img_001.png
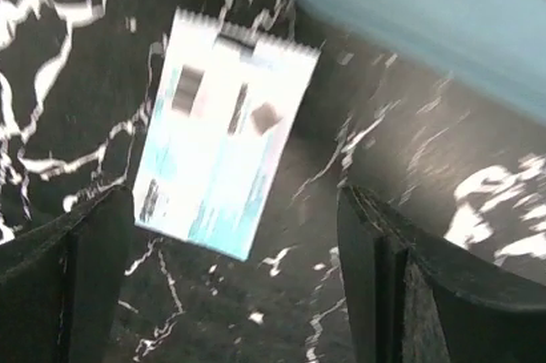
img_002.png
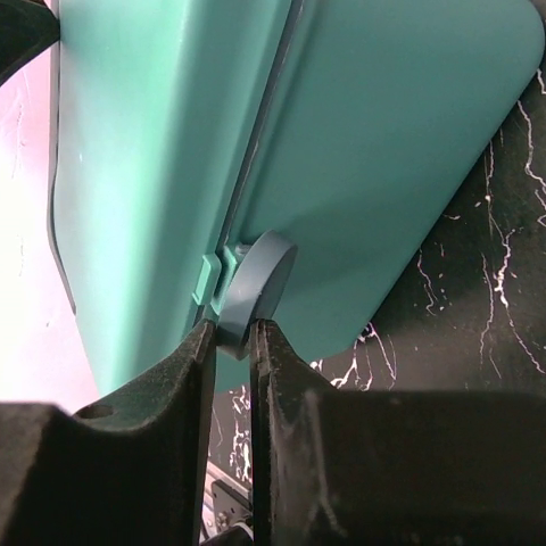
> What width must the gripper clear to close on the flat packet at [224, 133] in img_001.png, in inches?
Roughly 2.3in.
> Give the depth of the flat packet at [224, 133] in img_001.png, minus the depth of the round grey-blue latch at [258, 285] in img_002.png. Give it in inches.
3.4in.
